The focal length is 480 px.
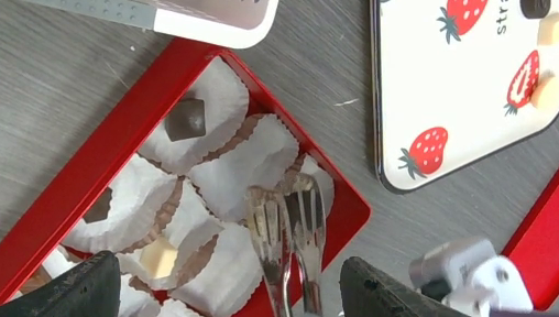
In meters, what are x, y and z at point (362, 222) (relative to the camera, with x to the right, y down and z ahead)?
(0.067, 0.053, 0.392)

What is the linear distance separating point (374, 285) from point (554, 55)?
1.697ft

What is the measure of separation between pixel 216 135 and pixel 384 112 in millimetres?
170

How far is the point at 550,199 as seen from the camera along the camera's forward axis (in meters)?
0.649

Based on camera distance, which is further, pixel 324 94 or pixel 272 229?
pixel 324 94

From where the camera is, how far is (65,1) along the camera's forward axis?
21.0 centimetres

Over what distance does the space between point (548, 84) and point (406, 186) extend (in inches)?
8.03

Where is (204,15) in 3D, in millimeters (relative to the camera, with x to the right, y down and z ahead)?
(-42, -77, 265)

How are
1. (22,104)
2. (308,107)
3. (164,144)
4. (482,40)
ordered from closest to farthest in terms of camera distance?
(22,104), (164,144), (308,107), (482,40)

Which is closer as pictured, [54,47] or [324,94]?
[54,47]

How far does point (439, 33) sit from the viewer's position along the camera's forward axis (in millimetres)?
447

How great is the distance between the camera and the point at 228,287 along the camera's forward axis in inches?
16.39

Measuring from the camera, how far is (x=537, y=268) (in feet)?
2.317

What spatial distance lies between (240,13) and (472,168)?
0.371 m

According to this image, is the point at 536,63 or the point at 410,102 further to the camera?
the point at 536,63

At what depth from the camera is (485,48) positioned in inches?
19.09

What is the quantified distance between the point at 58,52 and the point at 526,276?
2.231 feet

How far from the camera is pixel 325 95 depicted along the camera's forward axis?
407mm

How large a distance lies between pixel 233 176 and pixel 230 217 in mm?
35

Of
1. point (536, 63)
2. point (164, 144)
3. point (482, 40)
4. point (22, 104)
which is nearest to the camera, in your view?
point (22, 104)

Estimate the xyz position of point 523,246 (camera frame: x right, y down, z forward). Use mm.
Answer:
(327, 119, 660)

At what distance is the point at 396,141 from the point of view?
46.6 centimetres

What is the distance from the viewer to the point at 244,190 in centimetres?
38.5
